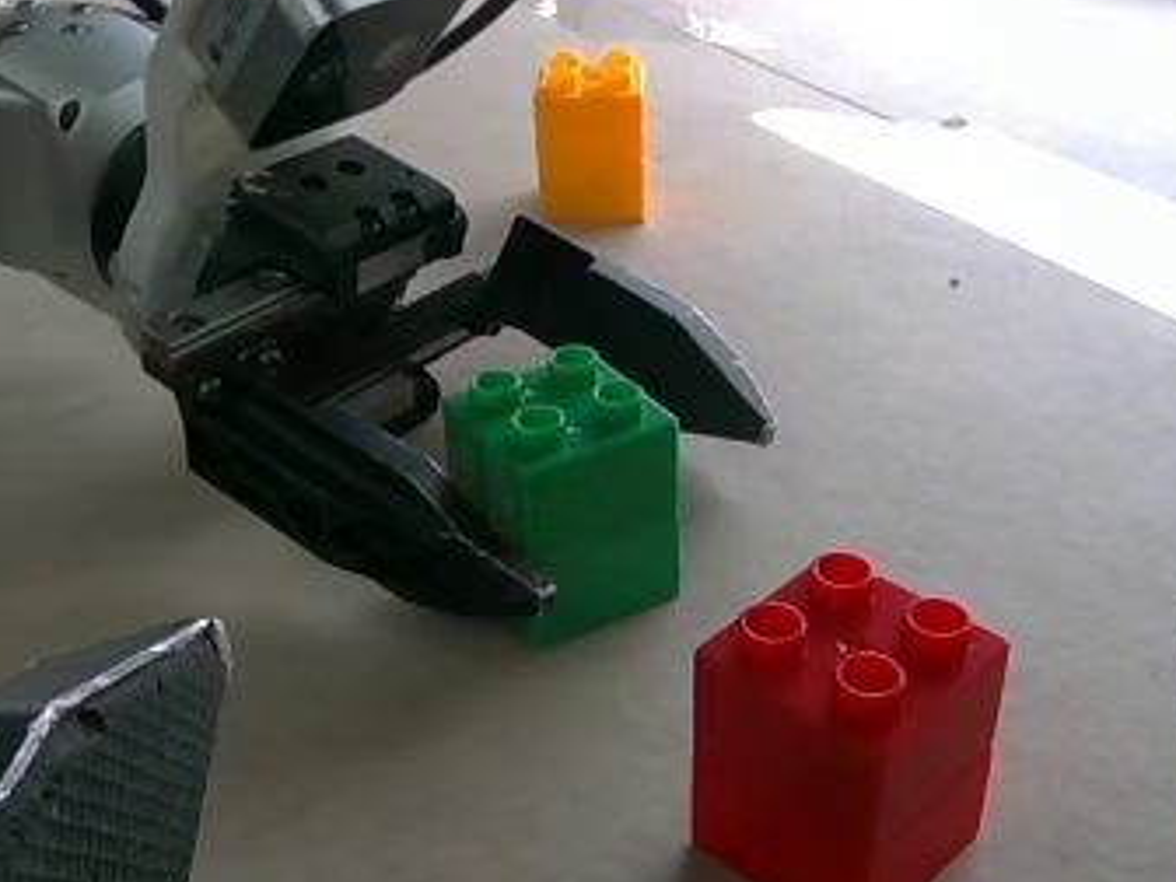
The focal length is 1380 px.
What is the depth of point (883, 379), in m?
0.322
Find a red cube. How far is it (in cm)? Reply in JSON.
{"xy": [852, 747], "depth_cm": 17.6}
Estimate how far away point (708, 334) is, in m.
0.287
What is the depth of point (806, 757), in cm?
18.3
